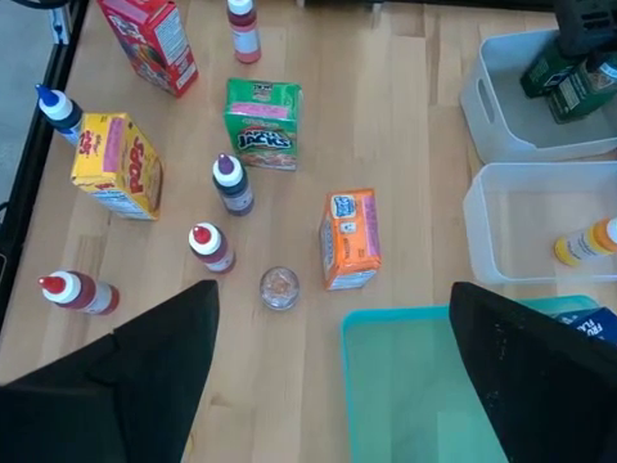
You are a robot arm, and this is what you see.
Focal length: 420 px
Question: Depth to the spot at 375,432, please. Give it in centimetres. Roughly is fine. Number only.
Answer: 43

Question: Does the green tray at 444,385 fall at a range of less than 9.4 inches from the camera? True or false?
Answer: false

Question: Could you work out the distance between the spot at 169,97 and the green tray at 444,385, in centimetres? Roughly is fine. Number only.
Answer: 47

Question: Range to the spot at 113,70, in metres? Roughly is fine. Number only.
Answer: 0.54

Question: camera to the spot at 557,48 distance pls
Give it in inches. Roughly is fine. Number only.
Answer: 19

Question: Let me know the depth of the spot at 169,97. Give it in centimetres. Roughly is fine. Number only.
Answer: 53

